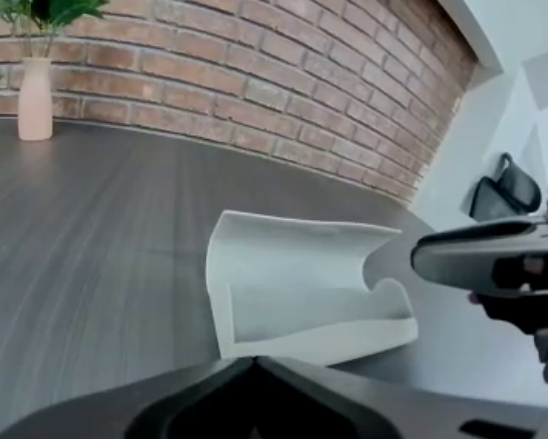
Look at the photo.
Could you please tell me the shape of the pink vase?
Tall and roughly cylindrical, with a narrower neck

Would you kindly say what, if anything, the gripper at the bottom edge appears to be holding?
It doesn't appear to be holding anything

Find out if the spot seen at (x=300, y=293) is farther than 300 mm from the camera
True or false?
false

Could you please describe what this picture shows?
A curved, open white object sits on a dark grey wood-grain surface near a brick wall, with a pink vase of green leaves at the upper left and parts of a robot or gripper at the right and bottom edges.

